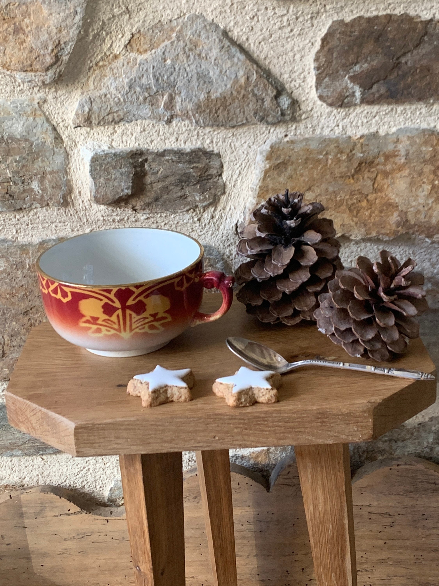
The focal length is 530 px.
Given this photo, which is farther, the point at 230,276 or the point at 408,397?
the point at 230,276

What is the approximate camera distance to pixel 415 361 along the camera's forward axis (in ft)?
1.48

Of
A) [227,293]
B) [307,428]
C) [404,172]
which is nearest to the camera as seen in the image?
[307,428]

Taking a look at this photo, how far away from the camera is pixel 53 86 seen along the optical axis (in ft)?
1.83

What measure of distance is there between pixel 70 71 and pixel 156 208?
16 cm

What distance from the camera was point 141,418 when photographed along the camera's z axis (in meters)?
0.38

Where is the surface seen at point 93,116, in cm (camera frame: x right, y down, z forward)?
(-13, -19, 57)

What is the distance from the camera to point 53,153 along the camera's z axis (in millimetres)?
581

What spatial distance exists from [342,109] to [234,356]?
11.7 inches

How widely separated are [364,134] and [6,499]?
0.64m

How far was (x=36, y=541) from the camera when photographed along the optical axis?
0.73 metres

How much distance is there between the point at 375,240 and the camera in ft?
2.02

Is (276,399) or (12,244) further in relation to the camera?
(12,244)

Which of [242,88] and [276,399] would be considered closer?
[276,399]

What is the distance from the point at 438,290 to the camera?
630 millimetres

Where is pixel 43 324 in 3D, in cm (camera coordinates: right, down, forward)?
(-18, 3, 55)

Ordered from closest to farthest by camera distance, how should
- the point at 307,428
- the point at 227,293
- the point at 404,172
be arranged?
1. the point at 307,428
2. the point at 227,293
3. the point at 404,172

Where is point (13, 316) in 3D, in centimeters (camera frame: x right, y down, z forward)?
(-24, 3, 63)

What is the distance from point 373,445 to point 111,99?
0.55 meters

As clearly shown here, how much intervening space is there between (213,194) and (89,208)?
0.14m

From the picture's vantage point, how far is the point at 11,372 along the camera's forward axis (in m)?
0.66

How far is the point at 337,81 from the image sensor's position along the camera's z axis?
558mm

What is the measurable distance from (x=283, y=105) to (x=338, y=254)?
183 millimetres
